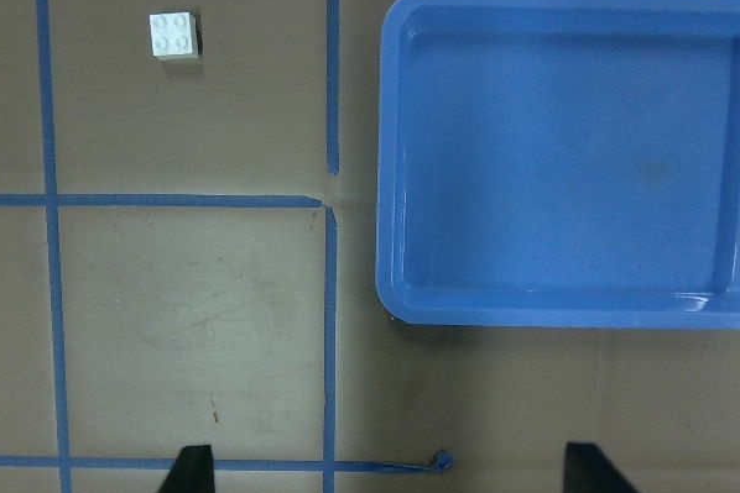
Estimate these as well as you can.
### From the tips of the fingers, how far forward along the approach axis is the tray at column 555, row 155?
about 33.4cm

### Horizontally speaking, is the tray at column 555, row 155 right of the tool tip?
yes

